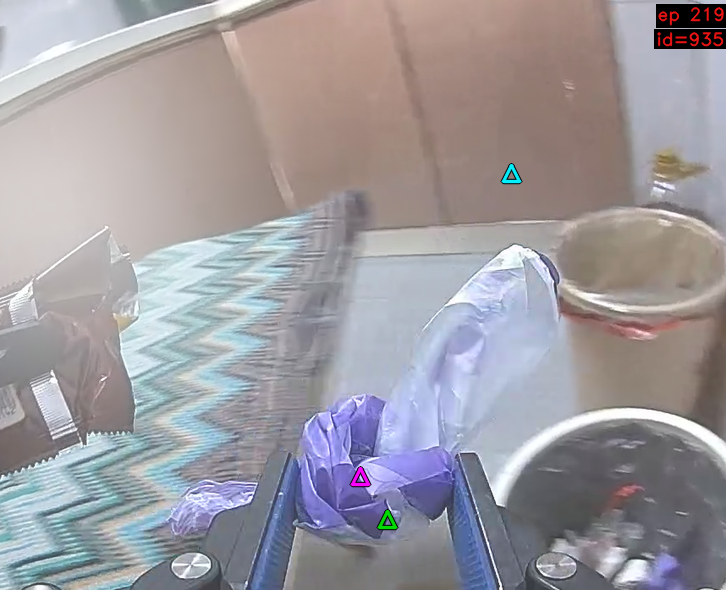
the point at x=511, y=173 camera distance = 115.1 centimeters
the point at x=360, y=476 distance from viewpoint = 10.3 centimeters
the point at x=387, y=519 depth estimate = 9.9 centimeters
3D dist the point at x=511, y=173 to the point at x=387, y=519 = 115.2 centimeters
